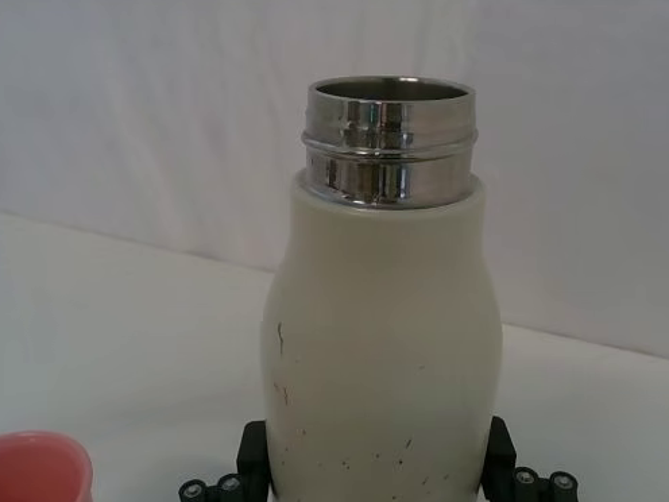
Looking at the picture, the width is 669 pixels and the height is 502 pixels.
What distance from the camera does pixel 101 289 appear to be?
1.653 ft

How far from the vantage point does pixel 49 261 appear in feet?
1.83

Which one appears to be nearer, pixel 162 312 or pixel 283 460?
pixel 283 460

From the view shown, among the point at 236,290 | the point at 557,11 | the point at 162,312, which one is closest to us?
the point at 557,11

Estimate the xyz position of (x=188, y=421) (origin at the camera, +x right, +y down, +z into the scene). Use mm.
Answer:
(-94, 110, 341)

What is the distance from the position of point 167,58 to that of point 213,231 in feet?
0.53

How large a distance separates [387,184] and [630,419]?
1.032 ft

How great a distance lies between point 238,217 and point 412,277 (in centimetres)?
41.1

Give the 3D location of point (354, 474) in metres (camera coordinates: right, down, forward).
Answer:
(0.005, 0.057, 0.133)

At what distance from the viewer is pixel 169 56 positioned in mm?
466

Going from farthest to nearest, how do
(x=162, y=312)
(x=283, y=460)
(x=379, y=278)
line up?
(x=162, y=312) > (x=283, y=460) > (x=379, y=278)

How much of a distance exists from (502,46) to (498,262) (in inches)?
6.31

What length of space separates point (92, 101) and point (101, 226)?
0.14 meters

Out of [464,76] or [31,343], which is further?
[31,343]

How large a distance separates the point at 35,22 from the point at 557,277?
0.52 m

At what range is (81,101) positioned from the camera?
530 millimetres

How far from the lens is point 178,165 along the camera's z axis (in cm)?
51.3

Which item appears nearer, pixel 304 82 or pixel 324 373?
pixel 324 373

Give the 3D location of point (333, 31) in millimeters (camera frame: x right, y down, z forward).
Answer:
(0, -162, 396)

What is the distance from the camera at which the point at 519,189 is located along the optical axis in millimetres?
385

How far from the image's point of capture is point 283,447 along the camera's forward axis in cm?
14.2

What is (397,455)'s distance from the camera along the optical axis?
5.09 inches

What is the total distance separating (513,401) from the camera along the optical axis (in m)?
0.35
